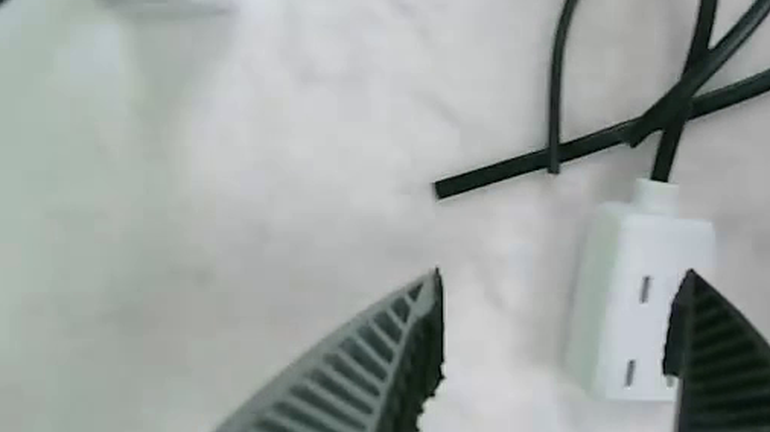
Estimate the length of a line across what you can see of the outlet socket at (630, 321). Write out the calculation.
Actual size ≈ 5.9 cm
Opposite edges: (609, 399), (668, 183)
Size in pixels = √((668 − 609)² + (399 − 183)²) = 224 px
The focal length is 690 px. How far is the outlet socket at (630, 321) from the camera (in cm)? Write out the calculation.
Distance from the camera = focal length × actual size / size in pixels = 690 × 5.9 / 224 = 18.2 cm
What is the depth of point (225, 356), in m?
0.195
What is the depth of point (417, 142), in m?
0.175
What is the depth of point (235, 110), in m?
0.178
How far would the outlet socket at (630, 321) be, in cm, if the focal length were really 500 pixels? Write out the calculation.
Distance from the camera = focal length × actual size / size in pixels = 500 × 5.9 / 224 = 13.2 cm
